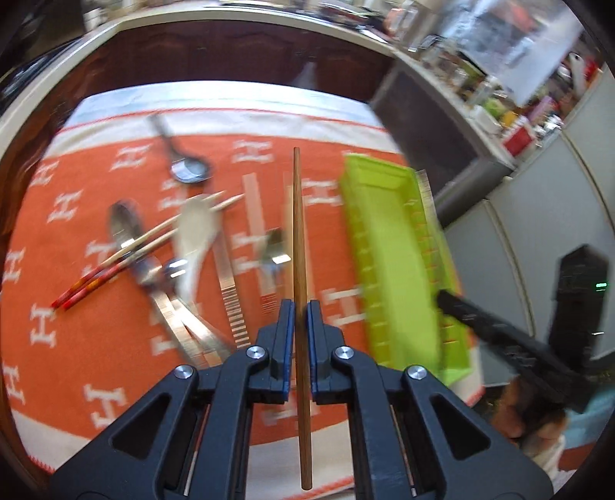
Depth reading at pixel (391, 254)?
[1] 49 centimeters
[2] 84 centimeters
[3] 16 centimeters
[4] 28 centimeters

[4]

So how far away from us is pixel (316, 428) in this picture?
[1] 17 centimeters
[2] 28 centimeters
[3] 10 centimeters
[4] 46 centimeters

[1]

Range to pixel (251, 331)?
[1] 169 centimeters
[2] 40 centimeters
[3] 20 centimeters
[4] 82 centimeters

[3]

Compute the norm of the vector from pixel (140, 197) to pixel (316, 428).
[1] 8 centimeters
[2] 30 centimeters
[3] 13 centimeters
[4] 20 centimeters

[2]

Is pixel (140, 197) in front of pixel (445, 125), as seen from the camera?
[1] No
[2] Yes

[2]

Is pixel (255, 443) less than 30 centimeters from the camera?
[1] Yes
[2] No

[1]

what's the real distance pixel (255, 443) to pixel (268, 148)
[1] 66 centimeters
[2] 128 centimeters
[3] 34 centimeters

[3]

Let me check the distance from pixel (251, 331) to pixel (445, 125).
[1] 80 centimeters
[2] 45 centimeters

[1]

